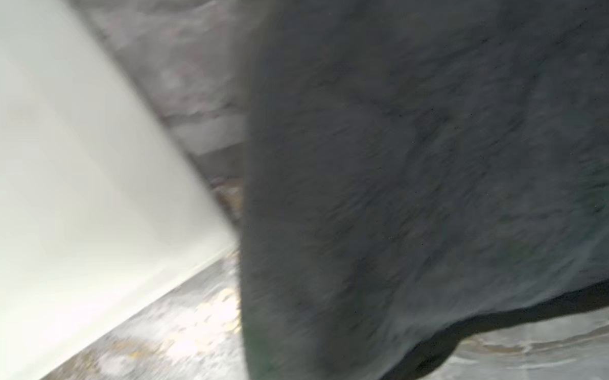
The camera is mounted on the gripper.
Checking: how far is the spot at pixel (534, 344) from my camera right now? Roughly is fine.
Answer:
15 cm from the camera.
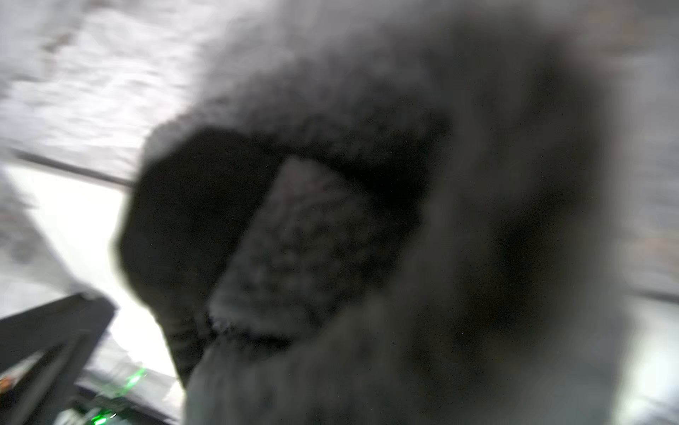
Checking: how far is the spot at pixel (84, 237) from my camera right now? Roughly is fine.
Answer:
11 cm from the camera.
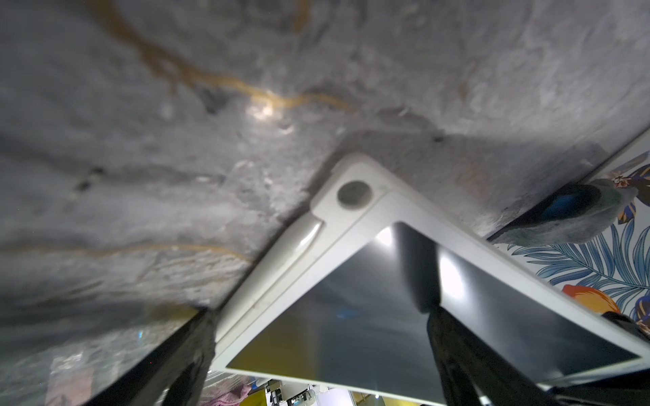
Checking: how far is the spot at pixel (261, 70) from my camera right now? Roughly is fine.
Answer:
4 cm from the camera.
